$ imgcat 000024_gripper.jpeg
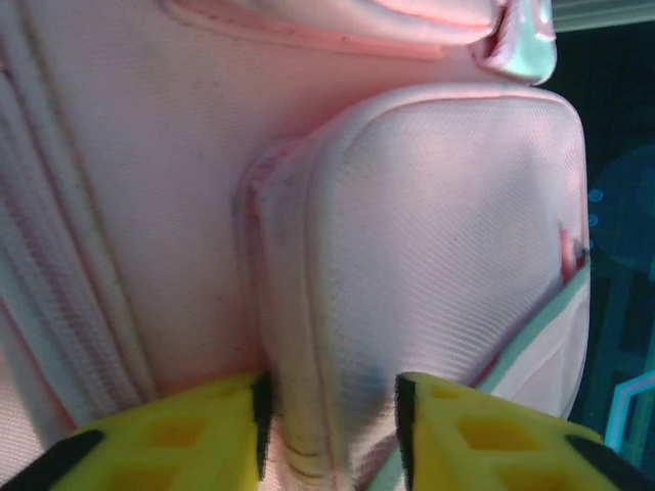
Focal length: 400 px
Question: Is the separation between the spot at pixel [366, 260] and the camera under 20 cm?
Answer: yes

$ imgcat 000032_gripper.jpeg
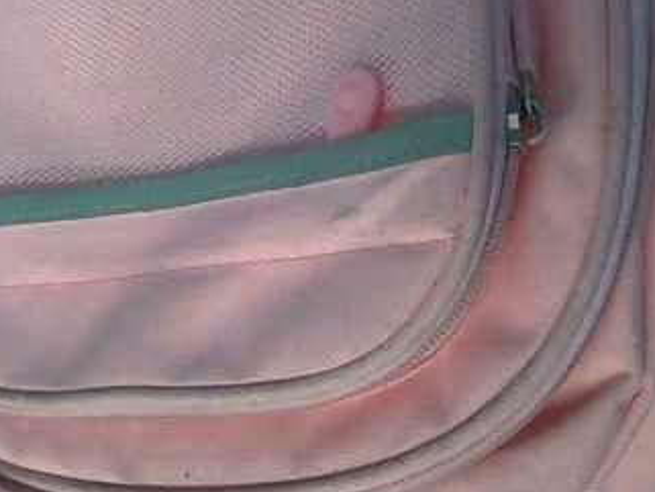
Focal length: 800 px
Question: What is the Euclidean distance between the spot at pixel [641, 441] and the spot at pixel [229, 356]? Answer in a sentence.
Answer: I'd say 10.9 cm.

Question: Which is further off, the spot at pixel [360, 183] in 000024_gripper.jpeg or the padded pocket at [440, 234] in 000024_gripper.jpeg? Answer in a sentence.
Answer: I'd go with the padded pocket at [440, 234] in 000024_gripper.jpeg.

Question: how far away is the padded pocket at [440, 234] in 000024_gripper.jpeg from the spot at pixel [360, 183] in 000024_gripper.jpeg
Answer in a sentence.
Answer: The distance is about 4.0 cm.

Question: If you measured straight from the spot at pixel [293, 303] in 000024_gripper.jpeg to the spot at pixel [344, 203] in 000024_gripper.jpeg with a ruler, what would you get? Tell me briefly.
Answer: Roughly 2.6 cm in a straight line.

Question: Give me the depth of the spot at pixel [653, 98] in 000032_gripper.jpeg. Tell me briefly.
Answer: About 17.3 cm from the camera.

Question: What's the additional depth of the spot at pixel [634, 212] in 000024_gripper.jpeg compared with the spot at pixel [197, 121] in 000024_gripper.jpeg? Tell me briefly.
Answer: Roughly 48.4 cm.

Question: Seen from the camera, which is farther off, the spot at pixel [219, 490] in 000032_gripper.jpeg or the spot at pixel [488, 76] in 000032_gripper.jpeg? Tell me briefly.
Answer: Looks like the spot at pixel [219, 490] in 000032_gripper.jpeg.

